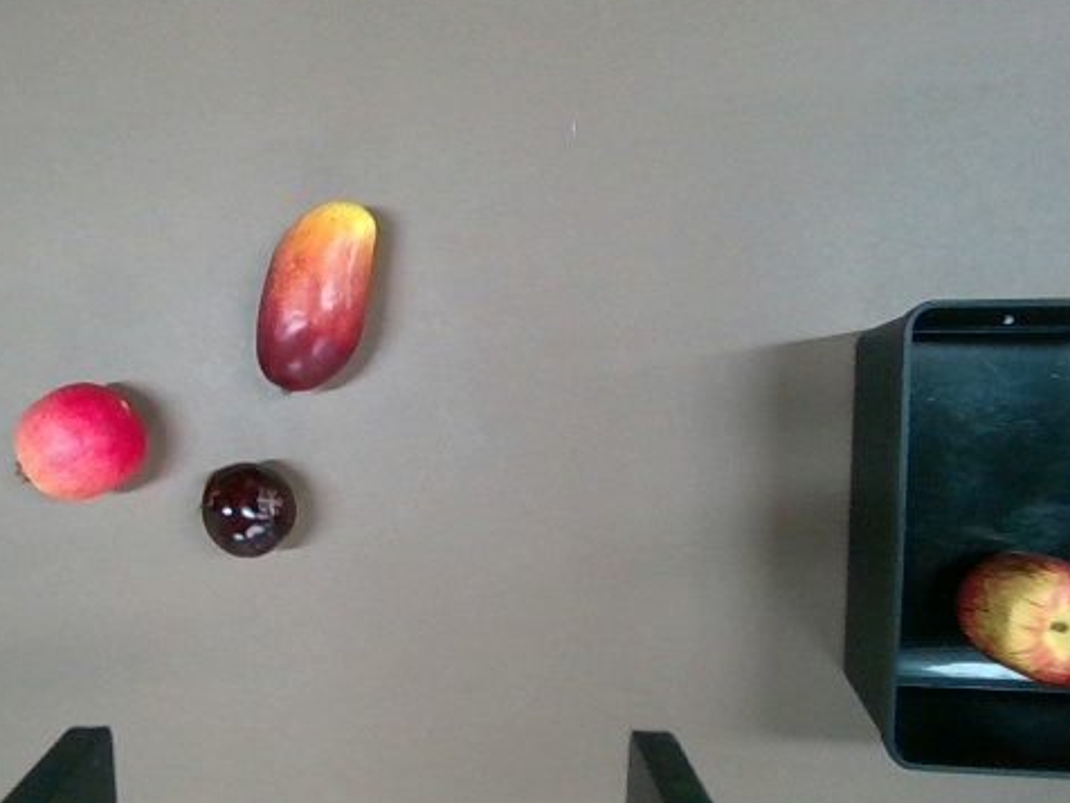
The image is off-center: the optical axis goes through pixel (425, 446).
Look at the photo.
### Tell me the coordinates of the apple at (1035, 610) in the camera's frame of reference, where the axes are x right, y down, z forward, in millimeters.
329, 89, 465

